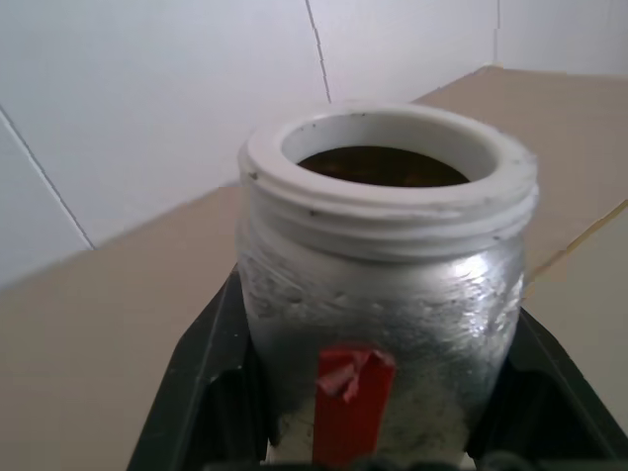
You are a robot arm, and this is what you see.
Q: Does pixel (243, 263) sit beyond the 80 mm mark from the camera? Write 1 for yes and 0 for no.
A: 0
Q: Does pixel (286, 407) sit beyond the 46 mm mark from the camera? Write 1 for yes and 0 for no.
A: 1
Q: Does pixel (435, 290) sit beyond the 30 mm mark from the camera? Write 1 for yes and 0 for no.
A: 1
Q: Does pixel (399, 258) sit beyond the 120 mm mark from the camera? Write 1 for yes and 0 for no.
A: 0
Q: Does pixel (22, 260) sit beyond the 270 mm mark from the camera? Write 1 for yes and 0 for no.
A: 1
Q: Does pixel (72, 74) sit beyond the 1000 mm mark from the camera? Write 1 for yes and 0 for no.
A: 0
